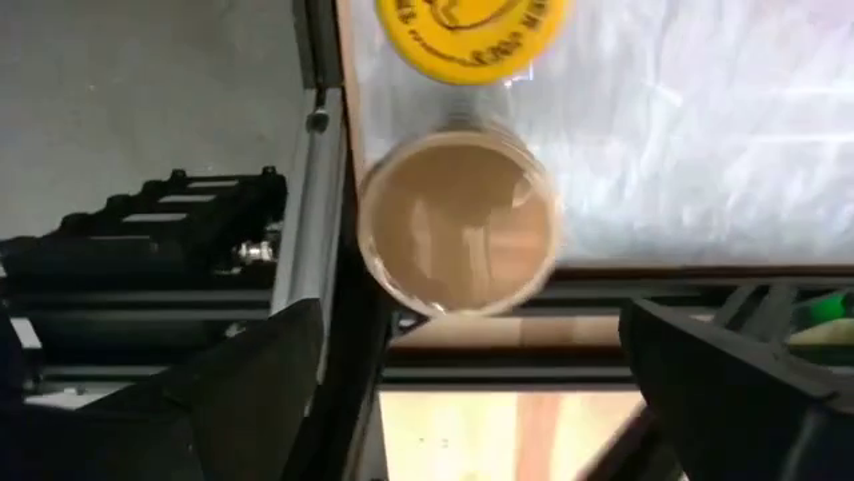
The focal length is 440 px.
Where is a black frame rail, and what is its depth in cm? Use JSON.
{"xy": [334, 159], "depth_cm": 22.9}
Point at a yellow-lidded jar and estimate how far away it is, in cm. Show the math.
Position in the image: (465, 32)
Edges: (392, 42), (553, 42)
Apparent size = 553 − 392 = 161 px
Physical size ≈ 4.4 cm
Distance = focal length × physical size ÷ apparent size = 440 × 4.4 ÷ 161 = 12.0 cm
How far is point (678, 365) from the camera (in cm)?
8.5
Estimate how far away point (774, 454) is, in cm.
6.5
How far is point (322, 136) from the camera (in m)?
0.230
